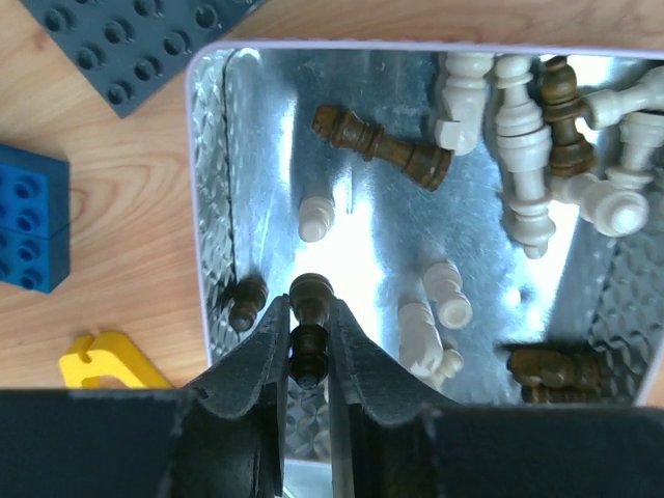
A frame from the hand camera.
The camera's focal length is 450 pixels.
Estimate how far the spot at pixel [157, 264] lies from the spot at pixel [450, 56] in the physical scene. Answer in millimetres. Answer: 165 millimetres.
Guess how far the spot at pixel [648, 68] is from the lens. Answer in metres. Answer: 0.167 metres.
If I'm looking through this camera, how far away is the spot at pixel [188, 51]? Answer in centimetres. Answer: 16.9 centimetres.
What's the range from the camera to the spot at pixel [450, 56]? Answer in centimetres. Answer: 16.1 centimetres.
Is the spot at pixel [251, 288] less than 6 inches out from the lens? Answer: No.
